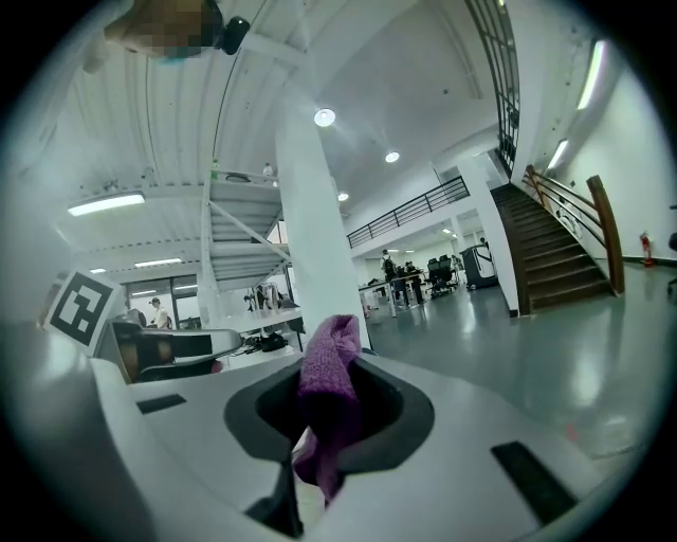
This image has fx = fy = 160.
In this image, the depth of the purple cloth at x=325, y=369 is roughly 7.8cm.
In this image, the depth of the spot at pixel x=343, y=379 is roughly 7.5cm.
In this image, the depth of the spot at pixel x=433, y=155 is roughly 434.8cm.
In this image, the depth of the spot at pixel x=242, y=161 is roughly 154.2cm.
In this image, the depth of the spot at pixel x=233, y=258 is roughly 94.2cm.
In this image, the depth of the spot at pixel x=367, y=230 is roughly 686.2cm.
